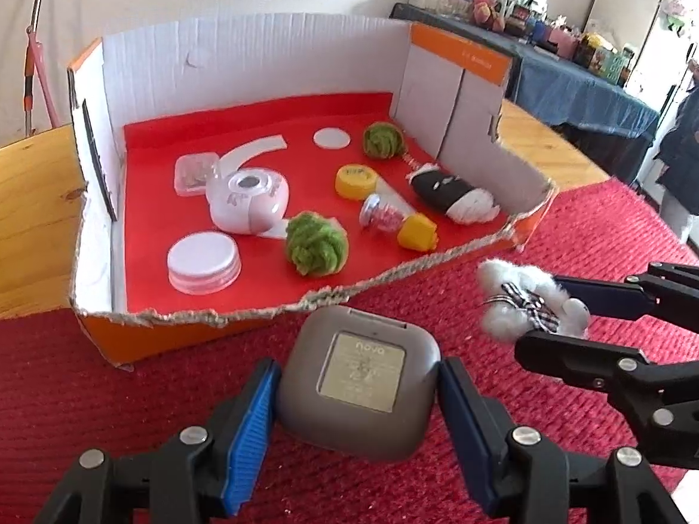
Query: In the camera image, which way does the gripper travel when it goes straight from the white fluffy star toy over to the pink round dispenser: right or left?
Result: Left
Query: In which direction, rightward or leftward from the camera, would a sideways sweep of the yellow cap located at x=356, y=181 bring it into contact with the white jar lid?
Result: Leftward
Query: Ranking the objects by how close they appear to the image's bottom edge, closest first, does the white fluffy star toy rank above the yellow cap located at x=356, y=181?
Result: Yes
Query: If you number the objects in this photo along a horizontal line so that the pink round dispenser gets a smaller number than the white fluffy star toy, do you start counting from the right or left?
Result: Left
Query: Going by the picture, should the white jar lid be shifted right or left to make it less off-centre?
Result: Right
